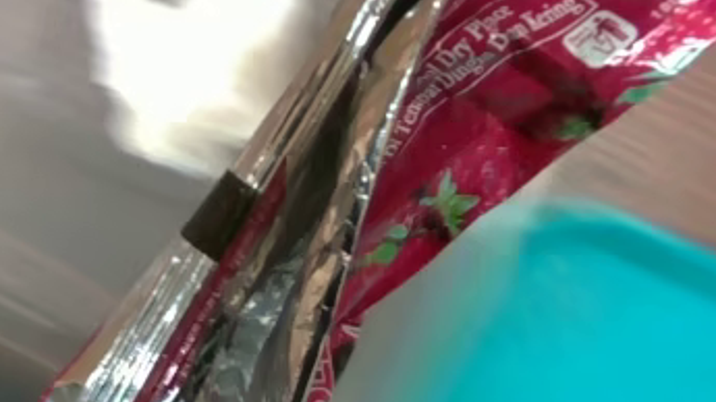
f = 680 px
Input: What's the camera depth reading for the point at column 594, row 218?
Output: 25.1 cm
Input: What's the distance between the point at column 692, row 363 and the point at column 594, row 218?
Output: 6.1 cm
Input: What's the camera depth reading for the point at column 692, row 363?
Output: 25.2 cm
Input: Find the depth of the point at column 590, row 272.
Output: 25.2 cm
